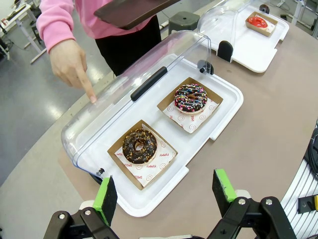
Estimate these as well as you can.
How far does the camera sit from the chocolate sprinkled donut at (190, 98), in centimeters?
approximately 49.1 centimeters
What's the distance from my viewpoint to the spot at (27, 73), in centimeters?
approximately 222.7 centimeters
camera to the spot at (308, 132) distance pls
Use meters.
approximately 0.425 meters
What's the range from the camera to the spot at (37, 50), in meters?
approximately 2.360 meters
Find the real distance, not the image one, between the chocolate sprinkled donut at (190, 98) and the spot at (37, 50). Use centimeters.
approximately 304.4 centimeters
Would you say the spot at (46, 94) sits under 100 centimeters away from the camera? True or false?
false
